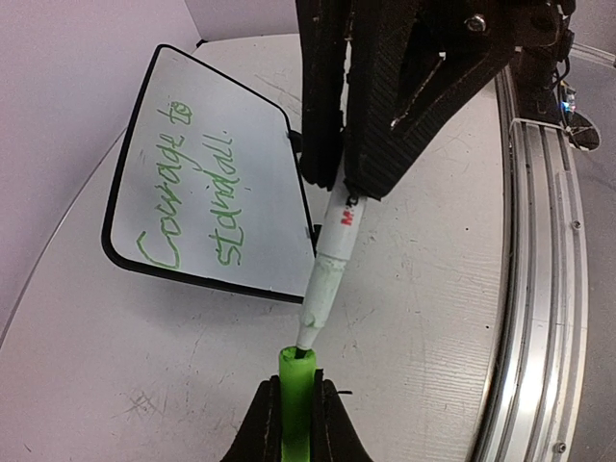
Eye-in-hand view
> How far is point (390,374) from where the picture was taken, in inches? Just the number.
11.0
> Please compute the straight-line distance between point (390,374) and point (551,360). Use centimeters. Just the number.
16.5
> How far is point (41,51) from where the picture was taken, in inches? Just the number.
16.4
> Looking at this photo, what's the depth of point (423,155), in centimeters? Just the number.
40.5
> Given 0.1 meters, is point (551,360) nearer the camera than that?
no
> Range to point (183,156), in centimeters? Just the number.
26.8
